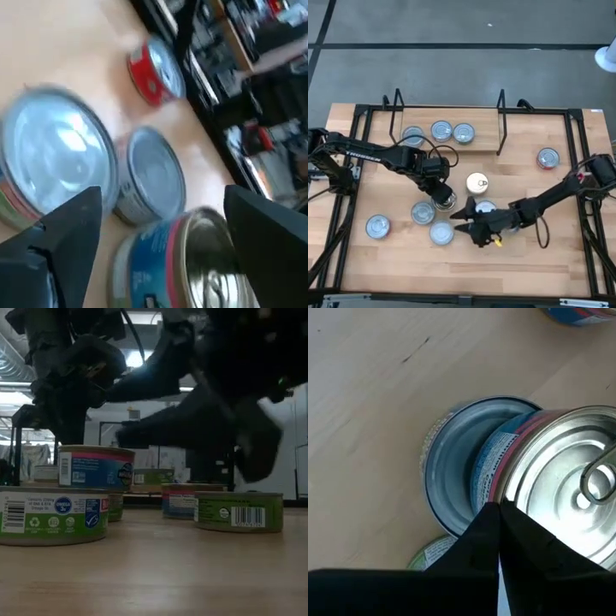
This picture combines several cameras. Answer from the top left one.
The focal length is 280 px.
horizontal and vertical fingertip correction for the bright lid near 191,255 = right 2.1 cm / down 5.0 cm
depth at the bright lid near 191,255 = 15.1 cm
